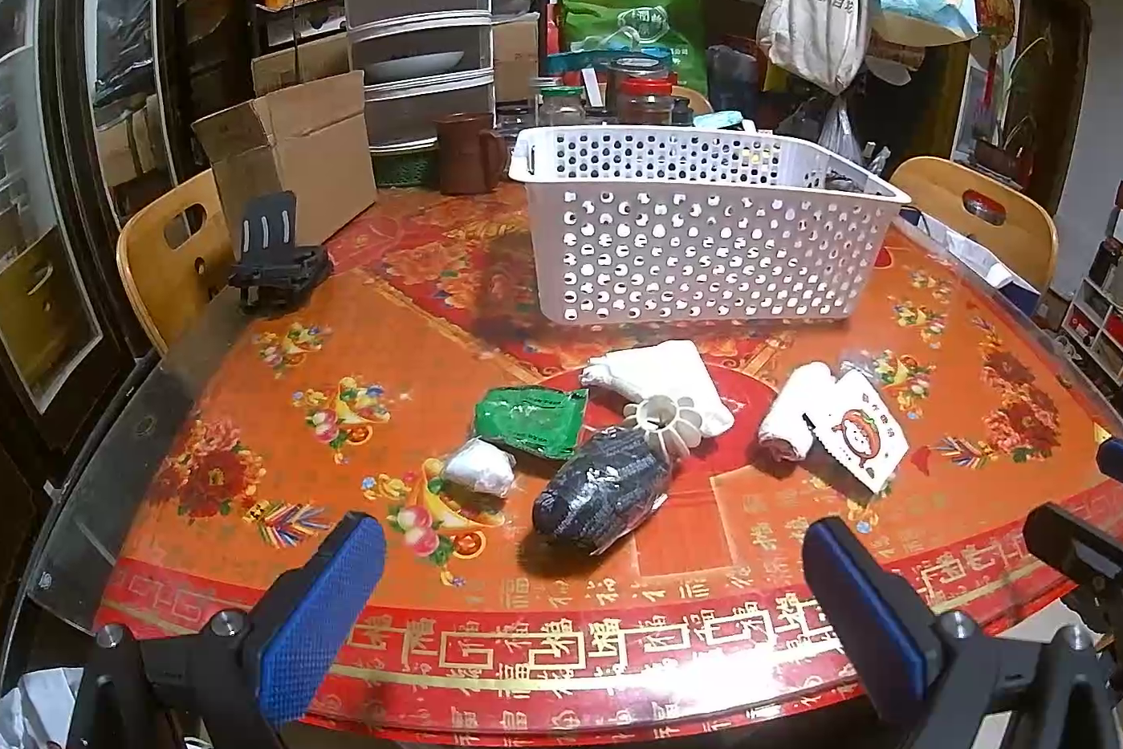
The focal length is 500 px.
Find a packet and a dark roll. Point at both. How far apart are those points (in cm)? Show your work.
Packet: pixel (531, 420), depth ≈ 28.0 cm
Dark roll: pixel (604, 492), depth ≈ 20.8 cm
Difference across the image ≈ 4.7 cm
Depth difference = 28.0 − 20.8 = 7.2 cm
Straight-line distance = √(difference across the image² + depth difference²) = √(4.7² + 7.2²) = 8.6 cm
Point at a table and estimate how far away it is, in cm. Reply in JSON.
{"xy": [222, 380], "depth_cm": 32.1}
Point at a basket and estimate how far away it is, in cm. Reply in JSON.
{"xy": [704, 243], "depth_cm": 32.1}
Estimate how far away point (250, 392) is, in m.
0.311
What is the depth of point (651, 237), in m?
0.312
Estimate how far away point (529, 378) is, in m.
0.333
